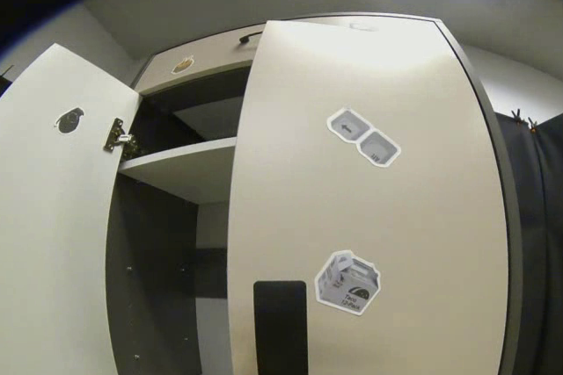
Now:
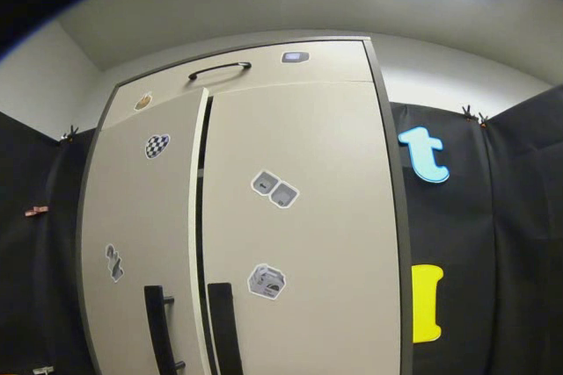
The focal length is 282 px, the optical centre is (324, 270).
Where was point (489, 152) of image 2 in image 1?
[541, 159]
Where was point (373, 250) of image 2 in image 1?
[482, 244]
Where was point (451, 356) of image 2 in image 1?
hidden
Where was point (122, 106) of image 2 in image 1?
[159, 70]
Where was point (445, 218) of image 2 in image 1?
hidden
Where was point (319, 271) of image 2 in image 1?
[415, 268]
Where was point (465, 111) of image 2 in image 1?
[515, 115]
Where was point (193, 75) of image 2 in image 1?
[244, 38]
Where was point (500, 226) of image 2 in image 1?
[552, 237]
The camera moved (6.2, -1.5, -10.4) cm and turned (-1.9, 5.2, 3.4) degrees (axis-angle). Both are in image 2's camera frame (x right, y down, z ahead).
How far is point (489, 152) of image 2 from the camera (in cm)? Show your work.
In image 1: (541, 159)
Lens distortion: too large to triangulate
Depth ≈ 103.8 cm
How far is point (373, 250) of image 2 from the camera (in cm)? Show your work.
In image 1: (482, 244)
Lens distortion: too large to triangulate
Depth ≈ 34.7 cm
